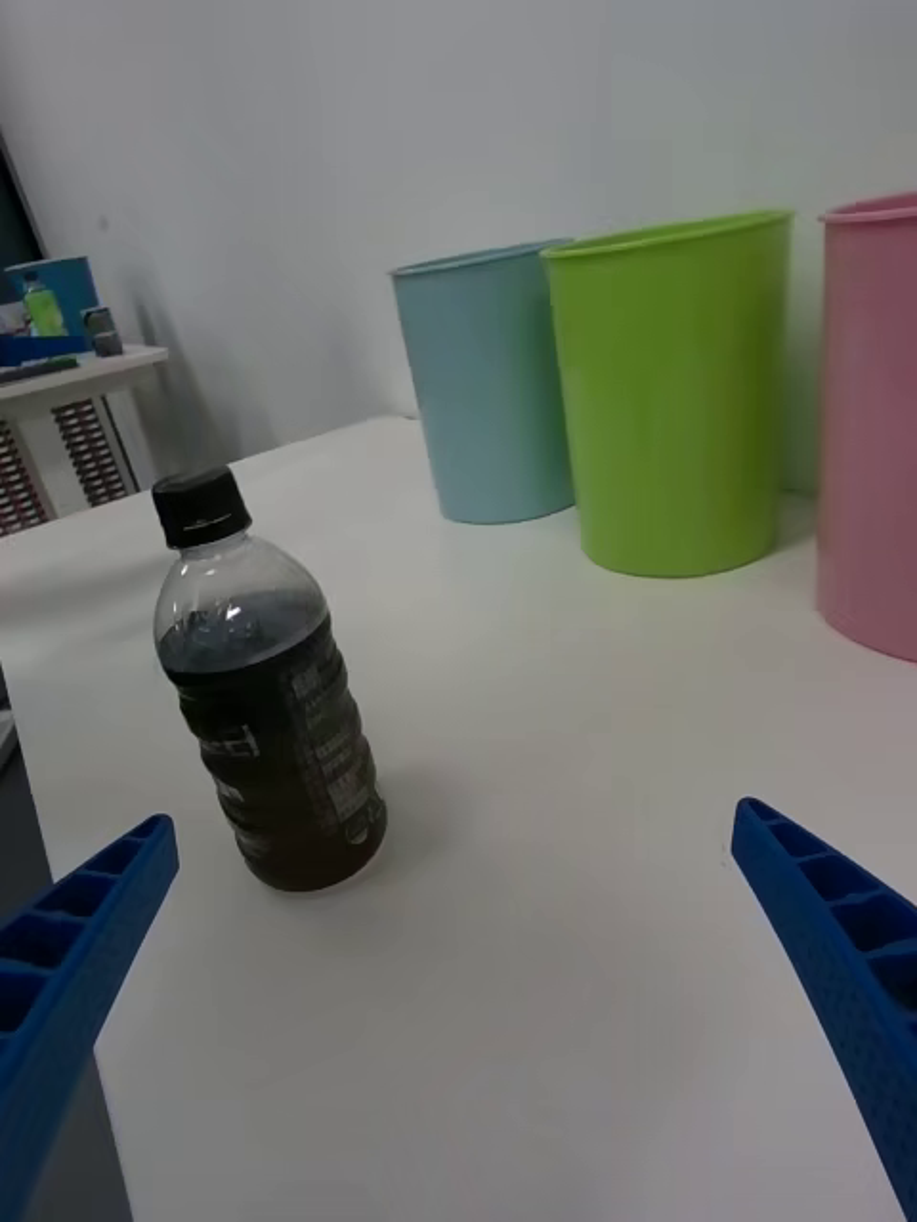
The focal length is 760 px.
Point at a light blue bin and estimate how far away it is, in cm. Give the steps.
Pixel: (482, 358)
Opposite edges: (468, 255), (506, 521)
Size in the image = sqrt((506 - 468)**2 + (521 - 255)**2) = 269 px
Physical size ~ 22.2 cm
Distance = focal length * physical size / size in the image = 760 * 22.2 / 269 = 62.7 cm
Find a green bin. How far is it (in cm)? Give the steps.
Pixel: (673, 371)
Opposite edges: (566, 415), (780, 386)
Size in the image = sqrt((780 - 566)**2 + (415 - 386)**2) = 216 px
Physical size ~ 14.1 cm
Distance = focal length * physical size / size in the image = 760 * 14.1 / 216 = 49.6 cm
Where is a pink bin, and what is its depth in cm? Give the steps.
Pixel: (868, 516)
Opposite edges: (867, 201), (867, 646)
Size in the image = 646 - 201 = 445 px
Physical size ~ 24.6 cm
Distance = focal length * physical size / size in the image = 760 * 24.6 / 445 = 42.0 cm
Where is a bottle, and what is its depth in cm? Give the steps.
Pixel: (249, 652)
Opposite edges: (180, 702), (339, 655)
Size in the image = sqrt((339 - 180)**2 + (702 - 655)**2) = 166 px
Physical size ~ 6.4 cm
Distance = focal length * physical size / size in the image = 760 * 6.4 / 166 = 29.3 cm
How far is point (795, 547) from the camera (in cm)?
54.6
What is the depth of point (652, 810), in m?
0.340
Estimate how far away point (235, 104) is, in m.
1.159
